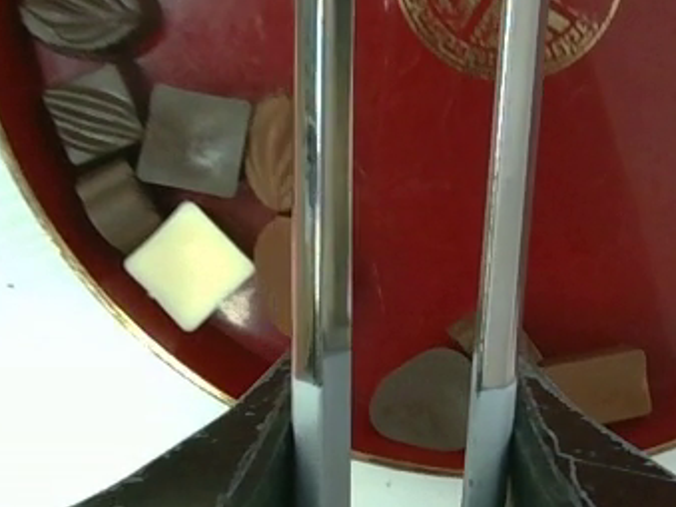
- Am I right that pixel <336, 500> is closer to the camera than pixel <649, 382>, or not? (yes/no)
= yes
- Say the depth of pixel <557, 286>. Measure in cm. Digits only.
= 26.5
- Estimate the camera's range to pixel <56, 400>. Measure in cm. Digits only.
= 27.3
- Could you estimate how far pixel <585, 312> is from the camera? Measure in cm. Digits only.
= 26.6
